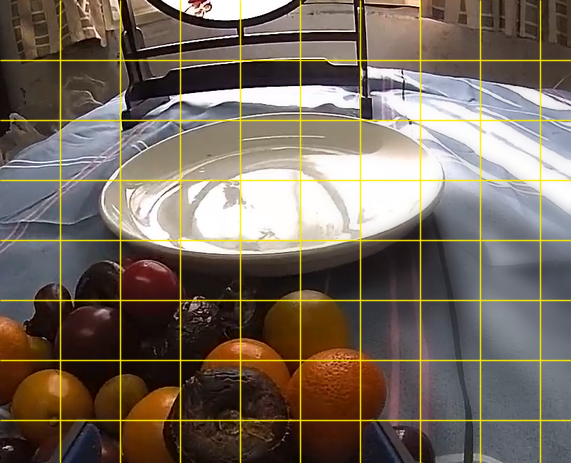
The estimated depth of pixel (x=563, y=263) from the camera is 231mm.
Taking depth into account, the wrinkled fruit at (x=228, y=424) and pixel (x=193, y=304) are 73mm apart.
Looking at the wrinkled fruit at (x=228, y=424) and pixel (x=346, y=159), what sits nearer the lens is the wrinkled fruit at (x=228, y=424).
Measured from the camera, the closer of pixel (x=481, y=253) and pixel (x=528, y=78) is pixel (x=481, y=253).
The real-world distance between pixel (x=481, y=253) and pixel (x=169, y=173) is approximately 267mm.
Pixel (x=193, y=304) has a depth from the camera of 182mm.
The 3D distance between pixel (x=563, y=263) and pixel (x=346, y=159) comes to 211mm.
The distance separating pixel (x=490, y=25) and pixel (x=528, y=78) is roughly 273mm.
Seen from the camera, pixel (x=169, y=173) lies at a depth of 378mm.
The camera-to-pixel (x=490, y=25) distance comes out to 925mm.
